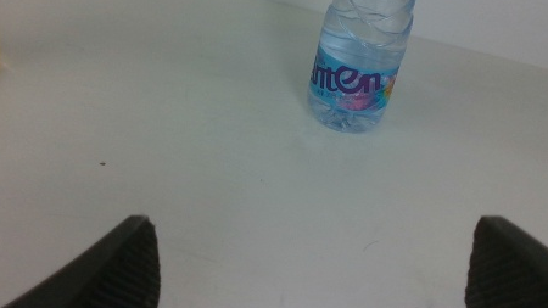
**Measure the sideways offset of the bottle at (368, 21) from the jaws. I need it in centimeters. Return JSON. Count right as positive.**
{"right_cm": 4.7}

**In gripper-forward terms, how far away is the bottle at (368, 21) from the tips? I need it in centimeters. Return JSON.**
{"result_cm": 27.7}

